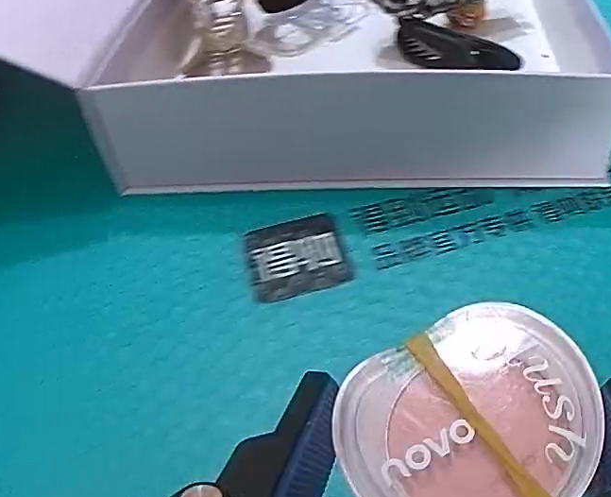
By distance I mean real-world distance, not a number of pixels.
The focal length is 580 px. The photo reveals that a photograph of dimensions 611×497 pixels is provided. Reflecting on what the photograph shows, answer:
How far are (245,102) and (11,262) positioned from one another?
0.132 meters

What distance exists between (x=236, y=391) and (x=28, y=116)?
233 millimetres

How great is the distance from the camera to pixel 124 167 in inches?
9.84

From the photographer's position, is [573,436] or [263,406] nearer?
[573,436]

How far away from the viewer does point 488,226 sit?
0.223 m

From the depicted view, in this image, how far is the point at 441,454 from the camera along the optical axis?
0.104 m

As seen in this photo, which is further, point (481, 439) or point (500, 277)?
point (500, 277)

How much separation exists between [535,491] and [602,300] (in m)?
0.119

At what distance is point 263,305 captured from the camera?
21.3cm

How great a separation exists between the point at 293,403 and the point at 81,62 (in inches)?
7.25

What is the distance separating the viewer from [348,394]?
115mm

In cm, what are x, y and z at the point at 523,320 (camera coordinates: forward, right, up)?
(11.5, 4.5, -1.6)

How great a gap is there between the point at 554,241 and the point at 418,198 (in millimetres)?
59

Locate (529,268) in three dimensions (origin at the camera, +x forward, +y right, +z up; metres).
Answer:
(0.207, 0.084, -0.008)

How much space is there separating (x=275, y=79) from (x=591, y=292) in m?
0.143

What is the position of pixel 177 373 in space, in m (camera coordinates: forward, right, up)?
(0.199, -0.047, -0.043)

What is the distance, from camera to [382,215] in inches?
9.22

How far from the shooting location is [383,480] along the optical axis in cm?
10.5

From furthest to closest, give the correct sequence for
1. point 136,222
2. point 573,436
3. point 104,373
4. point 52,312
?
point 136,222
point 52,312
point 104,373
point 573,436

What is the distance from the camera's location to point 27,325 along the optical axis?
0.221m

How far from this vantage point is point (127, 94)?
0.221 meters

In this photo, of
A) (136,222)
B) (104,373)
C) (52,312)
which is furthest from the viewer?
(136,222)

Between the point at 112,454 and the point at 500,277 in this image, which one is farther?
the point at 500,277
